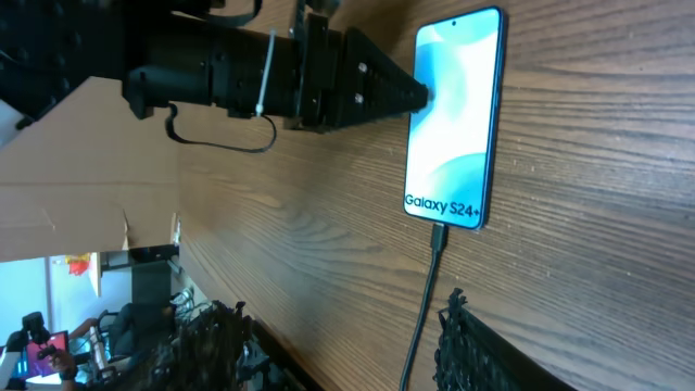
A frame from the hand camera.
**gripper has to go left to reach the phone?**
no

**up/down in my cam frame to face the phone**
up

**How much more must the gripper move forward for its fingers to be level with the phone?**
approximately 214 mm

